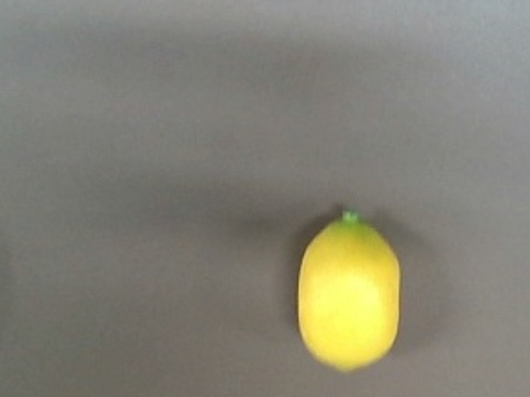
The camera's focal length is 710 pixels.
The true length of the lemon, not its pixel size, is 4 inches.
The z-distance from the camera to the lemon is 15 inches.
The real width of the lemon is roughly 2 inches.
